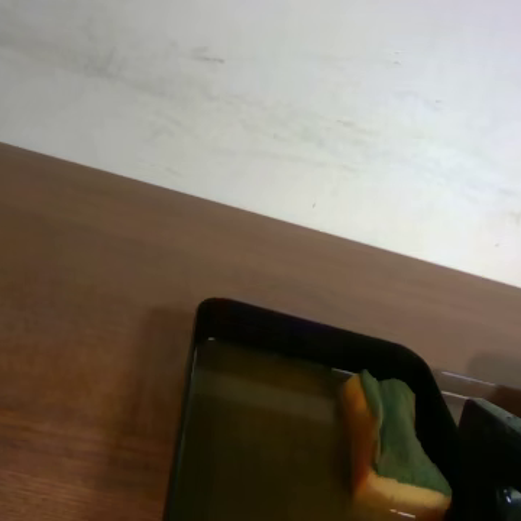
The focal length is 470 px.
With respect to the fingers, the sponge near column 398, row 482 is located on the right.
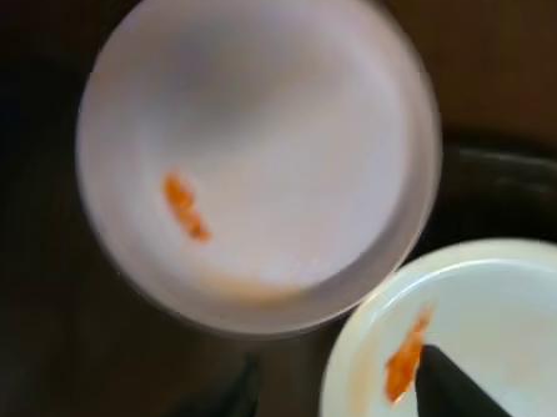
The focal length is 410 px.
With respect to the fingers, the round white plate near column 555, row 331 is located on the right.
